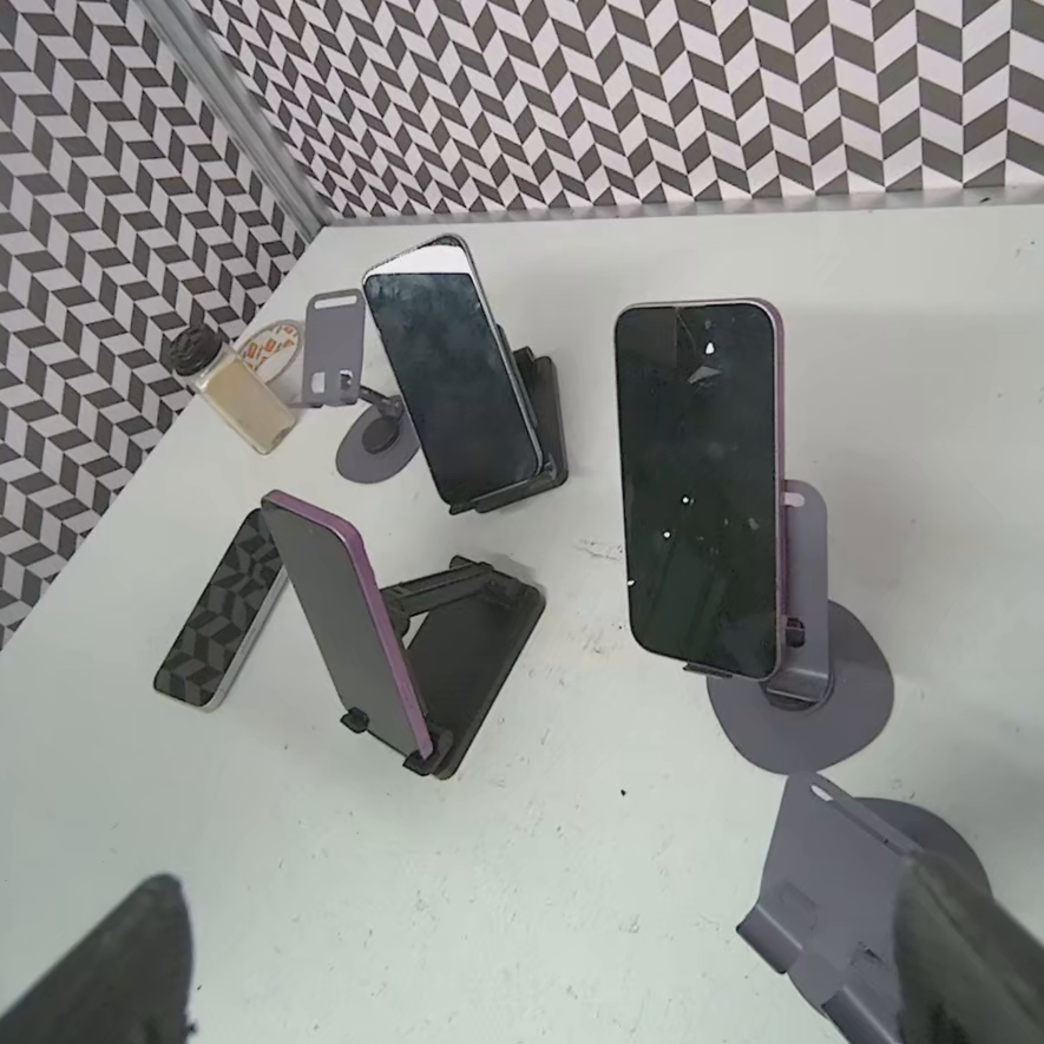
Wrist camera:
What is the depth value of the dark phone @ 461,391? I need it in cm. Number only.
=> 47.8
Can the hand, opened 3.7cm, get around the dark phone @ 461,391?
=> No
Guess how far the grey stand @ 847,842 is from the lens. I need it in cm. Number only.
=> 24.8
